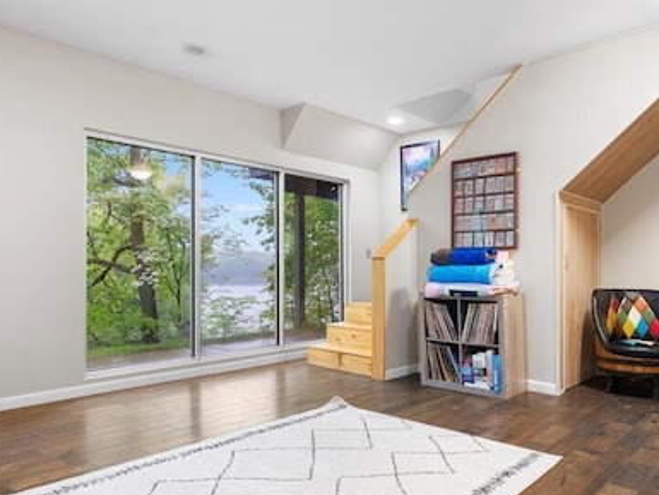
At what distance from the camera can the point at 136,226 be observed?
4651 millimetres

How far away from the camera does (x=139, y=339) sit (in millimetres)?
4601

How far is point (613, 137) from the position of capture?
3.68 meters

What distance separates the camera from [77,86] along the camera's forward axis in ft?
13.8

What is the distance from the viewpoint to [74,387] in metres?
4.09

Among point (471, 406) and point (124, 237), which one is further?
point (124, 237)

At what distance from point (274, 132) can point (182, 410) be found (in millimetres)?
3057

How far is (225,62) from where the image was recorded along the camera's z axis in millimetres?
4384

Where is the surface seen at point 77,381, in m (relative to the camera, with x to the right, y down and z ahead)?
(-1.94, 1.04, 4.12)

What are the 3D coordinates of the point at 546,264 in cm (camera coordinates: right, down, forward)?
(170, 14, 397)

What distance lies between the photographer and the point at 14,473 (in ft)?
8.36

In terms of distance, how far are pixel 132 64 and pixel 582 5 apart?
3443mm

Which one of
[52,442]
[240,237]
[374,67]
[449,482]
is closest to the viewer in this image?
[449,482]

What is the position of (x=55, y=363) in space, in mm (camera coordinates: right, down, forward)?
(-2049, 881, 4008)

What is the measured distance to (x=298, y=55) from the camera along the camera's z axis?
420 cm

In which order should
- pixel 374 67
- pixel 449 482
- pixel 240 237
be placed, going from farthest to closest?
pixel 240 237, pixel 374 67, pixel 449 482

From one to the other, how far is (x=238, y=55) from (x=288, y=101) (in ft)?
3.78

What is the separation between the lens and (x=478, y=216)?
14.4 ft

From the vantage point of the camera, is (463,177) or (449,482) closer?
(449,482)

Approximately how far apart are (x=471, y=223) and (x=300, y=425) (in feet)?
7.50

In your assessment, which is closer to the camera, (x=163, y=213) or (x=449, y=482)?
(x=449, y=482)

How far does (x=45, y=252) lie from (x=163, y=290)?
104 centimetres

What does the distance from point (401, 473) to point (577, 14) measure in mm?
3059
